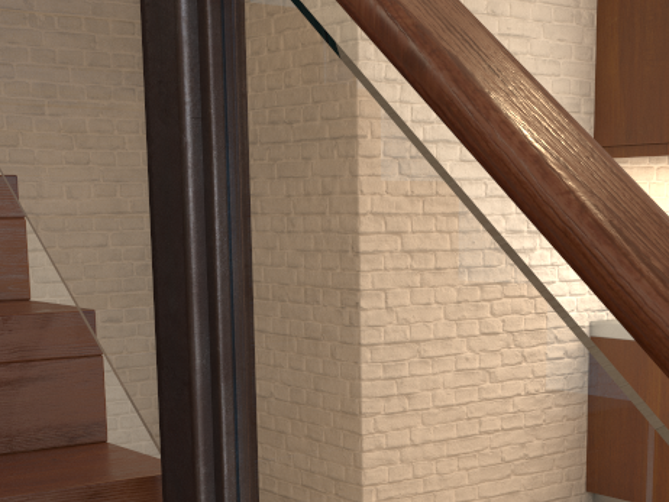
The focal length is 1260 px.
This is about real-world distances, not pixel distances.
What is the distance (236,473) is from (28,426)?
458 mm

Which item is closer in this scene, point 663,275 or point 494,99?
point 663,275

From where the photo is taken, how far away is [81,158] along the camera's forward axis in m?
1.69

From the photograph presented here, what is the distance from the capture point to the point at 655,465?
912 millimetres

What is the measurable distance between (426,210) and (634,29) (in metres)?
4.78

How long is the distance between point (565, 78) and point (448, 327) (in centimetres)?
480

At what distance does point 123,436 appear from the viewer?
6219mm

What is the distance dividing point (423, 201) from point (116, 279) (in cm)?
62

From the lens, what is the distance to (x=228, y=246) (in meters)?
1.40

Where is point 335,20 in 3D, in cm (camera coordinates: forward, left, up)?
(520, -1, 89)

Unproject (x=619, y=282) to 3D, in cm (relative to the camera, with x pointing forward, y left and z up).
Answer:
(88, -20, -2)

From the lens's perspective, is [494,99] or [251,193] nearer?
[494,99]

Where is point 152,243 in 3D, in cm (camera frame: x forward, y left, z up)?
(146, 20, 1)

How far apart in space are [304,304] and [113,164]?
443mm

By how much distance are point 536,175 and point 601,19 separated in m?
5.07

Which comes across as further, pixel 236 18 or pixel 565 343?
pixel 236 18

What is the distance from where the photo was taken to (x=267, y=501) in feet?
4.46

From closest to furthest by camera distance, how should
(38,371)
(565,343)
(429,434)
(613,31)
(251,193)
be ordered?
(565,343) → (429,434) → (251,193) → (38,371) → (613,31)

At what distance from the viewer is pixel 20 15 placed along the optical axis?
5.99 ft

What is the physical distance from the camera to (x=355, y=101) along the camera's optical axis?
47.4 inches

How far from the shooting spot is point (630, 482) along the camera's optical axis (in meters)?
0.93

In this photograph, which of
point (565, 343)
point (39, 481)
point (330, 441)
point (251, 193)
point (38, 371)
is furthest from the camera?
point (38, 371)

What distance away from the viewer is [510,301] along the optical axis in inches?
40.8
